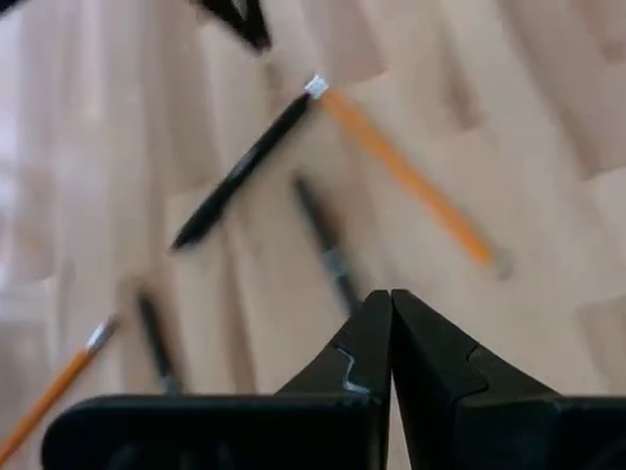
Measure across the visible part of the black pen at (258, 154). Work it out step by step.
True size ≈ 13.6 cm
Endpoints: (179, 248), (309, 94)
Size in the image = √((309 - 179)² + (248 - 94)²) = 202 px
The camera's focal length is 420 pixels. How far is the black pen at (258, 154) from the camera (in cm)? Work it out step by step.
Depth = focal length · true size / size in the image = 420 · 13.6 / 202 = 28.3 cm
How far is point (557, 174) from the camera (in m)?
0.254
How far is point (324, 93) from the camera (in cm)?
29.8
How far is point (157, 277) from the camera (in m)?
0.278
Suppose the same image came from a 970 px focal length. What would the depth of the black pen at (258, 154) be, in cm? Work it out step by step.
Depth = focal length · true size / size in the image = 970 · 13.6 / 202 = 65.3 cm
